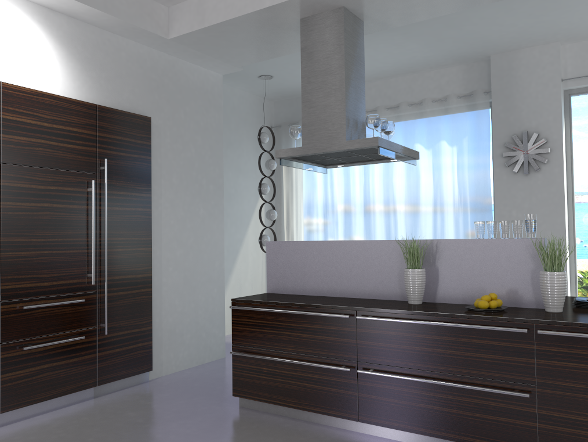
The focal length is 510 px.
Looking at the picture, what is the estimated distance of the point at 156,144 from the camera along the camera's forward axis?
5039mm

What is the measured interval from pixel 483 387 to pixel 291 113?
19.0 ft

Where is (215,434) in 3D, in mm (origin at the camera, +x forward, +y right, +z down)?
(3504, -535, 1450)

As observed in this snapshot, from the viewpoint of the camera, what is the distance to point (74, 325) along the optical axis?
4.18m

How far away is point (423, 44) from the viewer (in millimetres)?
5846

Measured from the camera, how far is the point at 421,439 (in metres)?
3.26

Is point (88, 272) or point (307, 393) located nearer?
point (307, 393)

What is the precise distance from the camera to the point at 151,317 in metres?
4.84

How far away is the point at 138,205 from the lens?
15.6 feet

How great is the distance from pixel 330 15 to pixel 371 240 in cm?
189

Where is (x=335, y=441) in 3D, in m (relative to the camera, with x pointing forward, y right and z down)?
(3.35, 0.27, 1.43)

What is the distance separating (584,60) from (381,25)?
2.80 m

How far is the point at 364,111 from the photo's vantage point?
4.44 m

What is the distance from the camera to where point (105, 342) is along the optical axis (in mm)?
4414

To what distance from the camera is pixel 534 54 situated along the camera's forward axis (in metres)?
5.96

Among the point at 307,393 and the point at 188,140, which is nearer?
the point at 307,393

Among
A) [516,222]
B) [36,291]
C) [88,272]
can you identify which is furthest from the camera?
[88,272]

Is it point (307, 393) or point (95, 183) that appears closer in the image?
point (307, 393)

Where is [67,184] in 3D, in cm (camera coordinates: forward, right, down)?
(417, -184, -29)

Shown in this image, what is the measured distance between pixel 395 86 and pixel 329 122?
3223mm

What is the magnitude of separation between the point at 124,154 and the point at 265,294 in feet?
5.91

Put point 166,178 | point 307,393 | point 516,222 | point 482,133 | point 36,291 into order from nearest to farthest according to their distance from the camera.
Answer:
point 516,222 < point 307,393 < point 36,291 < point 166,178 < point 482,133

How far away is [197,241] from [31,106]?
2.13m
